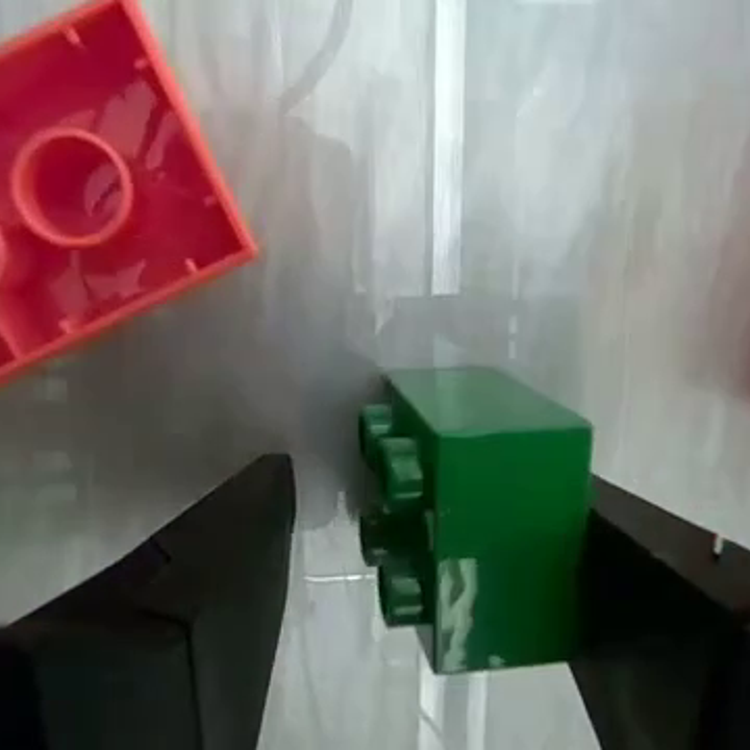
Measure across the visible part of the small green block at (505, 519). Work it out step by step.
Actual size: about 3.0 cm
Edges: (361, 522), (588, 518)
Size in the image = sqrt((588 - 361)^2 + (522 - 518)^2) = 227 px
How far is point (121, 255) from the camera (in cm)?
8.4
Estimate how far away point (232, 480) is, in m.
0.093
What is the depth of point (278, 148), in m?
0.098
